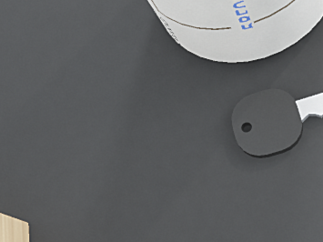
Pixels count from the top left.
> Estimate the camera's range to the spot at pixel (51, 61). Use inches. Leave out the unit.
9.8
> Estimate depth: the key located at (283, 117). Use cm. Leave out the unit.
19.9
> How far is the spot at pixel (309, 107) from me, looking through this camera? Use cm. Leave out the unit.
19.7
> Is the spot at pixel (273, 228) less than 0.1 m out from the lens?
no
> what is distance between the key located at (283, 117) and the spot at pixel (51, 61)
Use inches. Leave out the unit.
4.3
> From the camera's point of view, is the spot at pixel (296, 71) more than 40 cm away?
no
